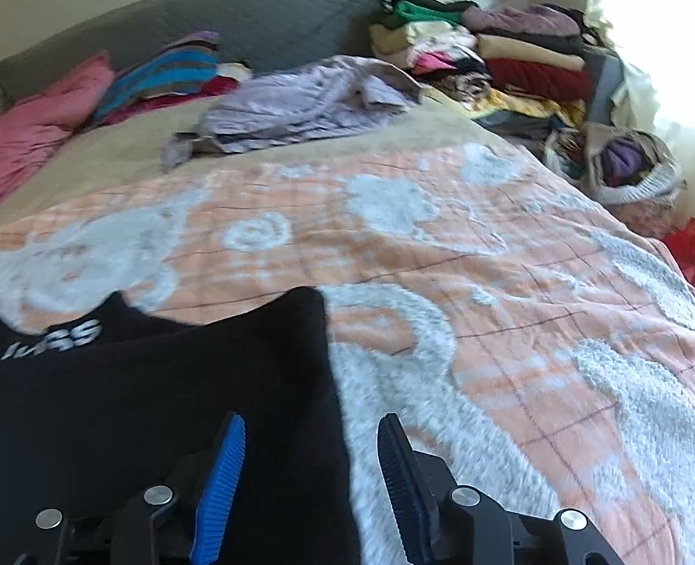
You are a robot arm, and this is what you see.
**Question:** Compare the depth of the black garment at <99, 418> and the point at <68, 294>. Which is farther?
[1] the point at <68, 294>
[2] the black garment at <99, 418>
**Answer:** [1]

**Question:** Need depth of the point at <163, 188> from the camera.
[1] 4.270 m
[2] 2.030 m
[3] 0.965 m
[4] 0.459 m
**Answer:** [4]

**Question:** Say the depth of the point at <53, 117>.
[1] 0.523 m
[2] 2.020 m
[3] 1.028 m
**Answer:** [3]

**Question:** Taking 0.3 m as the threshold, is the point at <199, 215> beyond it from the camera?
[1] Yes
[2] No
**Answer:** [1]

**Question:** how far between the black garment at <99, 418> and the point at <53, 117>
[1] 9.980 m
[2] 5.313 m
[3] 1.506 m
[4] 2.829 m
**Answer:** [3]

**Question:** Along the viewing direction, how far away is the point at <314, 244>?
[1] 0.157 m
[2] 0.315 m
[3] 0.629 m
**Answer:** [2]

